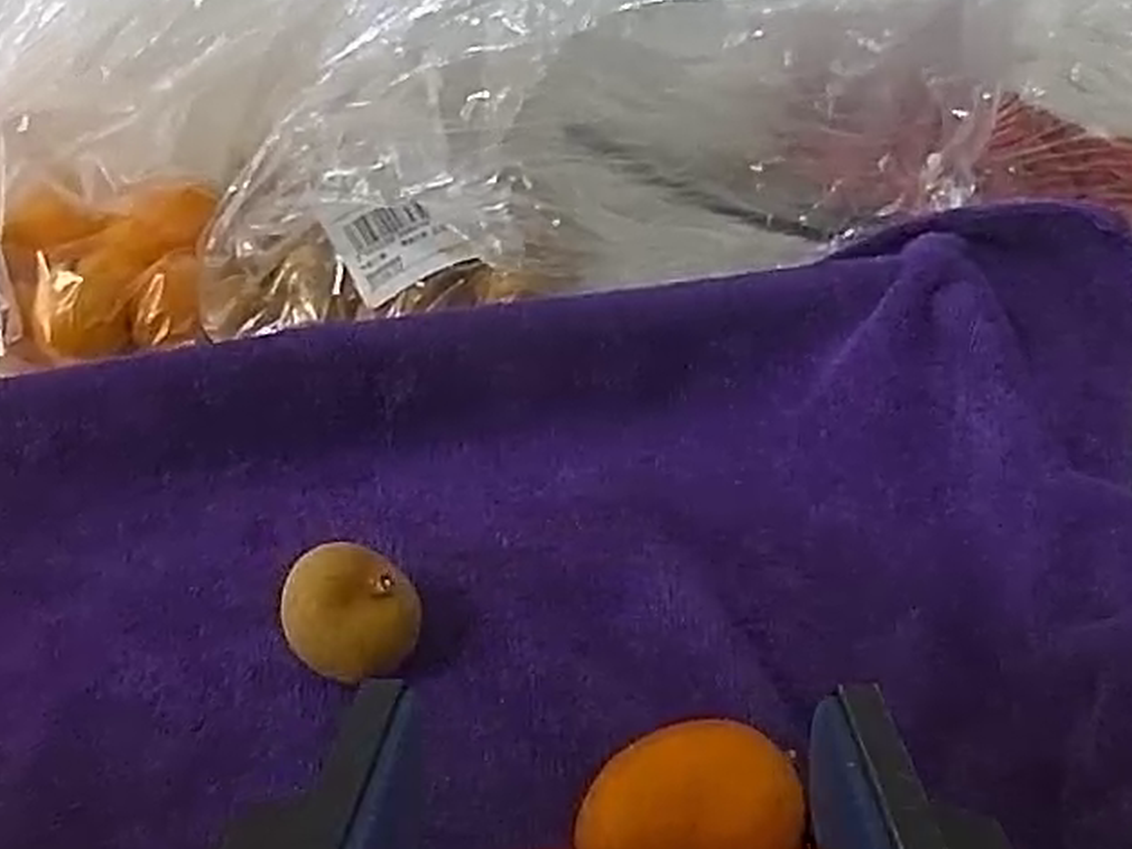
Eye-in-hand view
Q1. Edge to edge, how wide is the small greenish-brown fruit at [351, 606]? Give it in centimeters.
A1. I'd say 2.7 centimeters.

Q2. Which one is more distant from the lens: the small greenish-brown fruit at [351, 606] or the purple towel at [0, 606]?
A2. Looks like the purple towel.

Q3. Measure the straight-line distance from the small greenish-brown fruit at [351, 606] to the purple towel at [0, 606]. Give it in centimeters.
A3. I'd say 10.4 centimeters.

